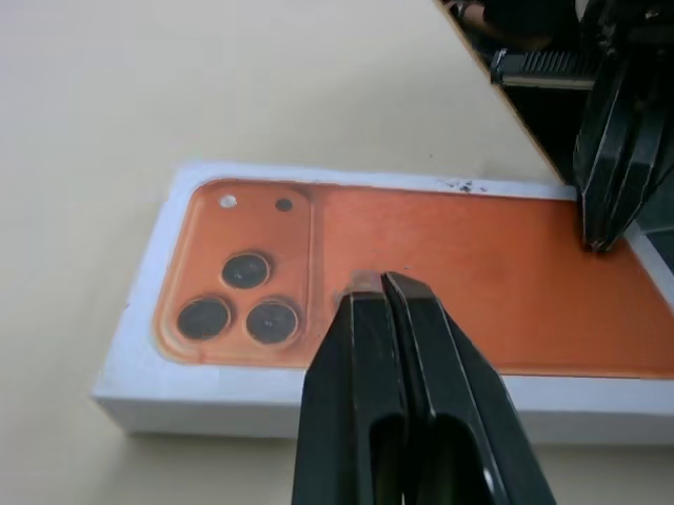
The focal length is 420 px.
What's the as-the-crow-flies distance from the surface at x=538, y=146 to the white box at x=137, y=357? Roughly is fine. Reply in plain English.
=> The distance is about 227 millimeters.
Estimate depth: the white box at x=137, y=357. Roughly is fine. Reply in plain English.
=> It's 102 millimeters away.
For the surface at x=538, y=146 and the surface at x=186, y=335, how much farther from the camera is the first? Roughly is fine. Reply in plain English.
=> By about 127 millimeters.
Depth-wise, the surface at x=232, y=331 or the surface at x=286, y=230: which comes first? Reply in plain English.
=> The surface at x=232, y=331 is in front.
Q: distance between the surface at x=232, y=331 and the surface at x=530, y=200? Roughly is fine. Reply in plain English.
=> Approximately 110 millimeters.
